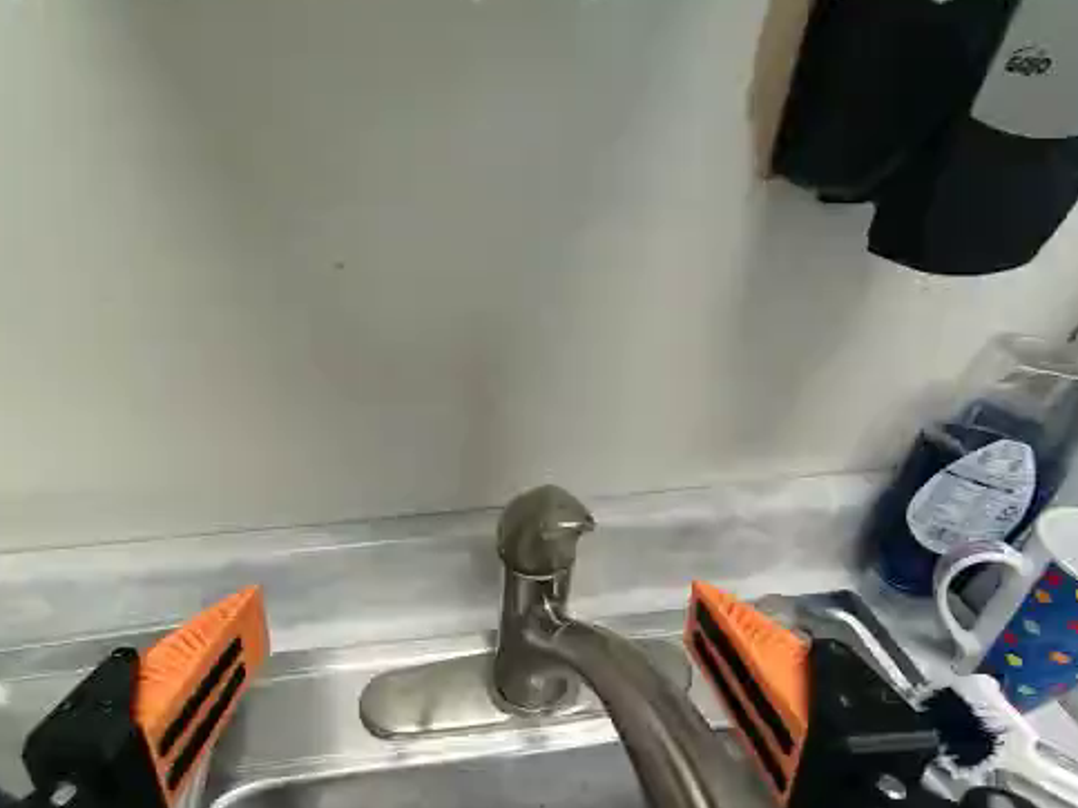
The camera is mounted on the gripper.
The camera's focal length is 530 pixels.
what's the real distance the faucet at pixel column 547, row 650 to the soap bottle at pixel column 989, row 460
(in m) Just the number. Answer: 0.337
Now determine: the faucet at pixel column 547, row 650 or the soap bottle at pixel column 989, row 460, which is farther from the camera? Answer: soap bottle
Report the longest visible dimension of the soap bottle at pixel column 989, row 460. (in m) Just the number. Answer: 0.212
